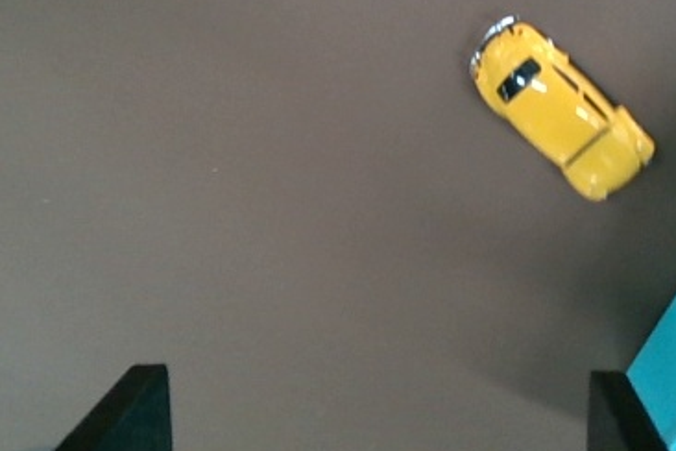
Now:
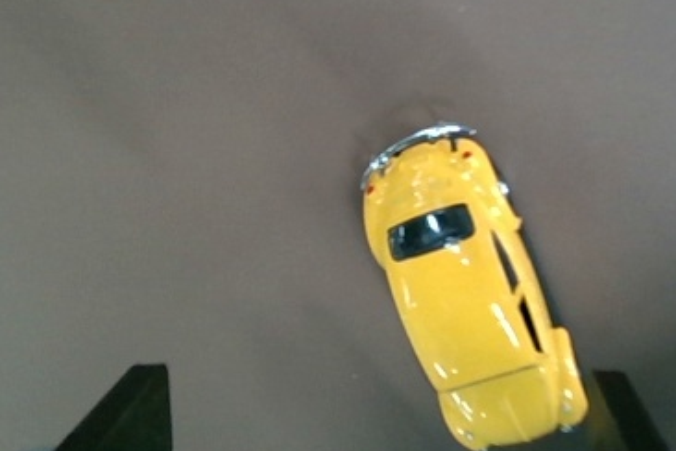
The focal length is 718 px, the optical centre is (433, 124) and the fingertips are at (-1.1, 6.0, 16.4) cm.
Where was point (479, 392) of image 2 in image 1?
[586, 159]
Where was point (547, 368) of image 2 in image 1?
[618, 130]
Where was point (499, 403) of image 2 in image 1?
[602, 162]
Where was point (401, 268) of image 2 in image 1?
[512, 108]
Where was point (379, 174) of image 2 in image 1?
[478, 66]
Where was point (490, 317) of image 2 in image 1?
[574, 115]
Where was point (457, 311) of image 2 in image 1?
[553, 119]
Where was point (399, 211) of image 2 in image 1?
[497, 79]
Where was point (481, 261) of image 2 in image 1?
[552, 84]
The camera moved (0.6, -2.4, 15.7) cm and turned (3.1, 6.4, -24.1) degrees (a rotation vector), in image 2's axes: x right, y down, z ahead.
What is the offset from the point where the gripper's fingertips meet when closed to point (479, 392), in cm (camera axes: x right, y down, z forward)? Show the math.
In image 1: (586, 159)
Lens distortion: small
With the camera's turn undone = (586, 159) rotated by (-3.1, -6.4, 24.1) degrees = (472, 239)
Shift in y = 239 - 392 = -153 px
Pixels from centre = 239 - 124 = 115 px
Depth = (focal length * move down - pixels from centre * move ahead) / shift = (718 * (-2.4) - 115 * 15.7) / (-153) = (-1723.2 - 1805.5) / (-153) = -3528.7 / (-153) = 23.1 cm
Right of the camera = (x - centre x) * depth / focal length = (479 - 433) * 23.1 / 718 = 1.5 cm
Down from the camera = (y - centre y) * depth / focal length = (392 - 124) * 23.1 / 718 = 8.6 cm
Offset = (right, down, depth) - fingertips = (1.5, 8.6, 23.1) - (-1.1, 6.0, 16.4) = (2.6, 2.6, 6.7) cm
Would closing now pinch that exact spot? no
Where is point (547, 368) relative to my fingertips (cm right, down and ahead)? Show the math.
In image 1: (618, 130)
Lens distortion: small
With the camera's turn undone = (618, 130) rotated by (-3.1, -6.4, 24.1) degrees = (511, 225)
Shift in y = 225 - 368 = -143 px
Pixels from centre = 225 - 124 = 101 px
Depth = (focal length * move down - pixels from centre * move ahead) / shift = (718 * (-2.4) - 101 * 15.7) / (-143) = (-1723.2 - 1585.7) / (-143) = -3308.9 / (-143) = 23.1 cm
Right of the camera = (x - centre x) * depth / focal length = (547 - 433) * 23.1 / 718 = 3.7 cm
Down from the camera = (y - centre y) * depth / focal length = (368 - 124) * 23.1 / 718 = 7.9 cm
Offset = (right, down, depth) - fingertips = (3.7, 7.9, 23.1) - (-1.1, 6.0, 16.4) = (4.8, 1.9, 6.7) cm
Would closing now pinch that exact spot? no
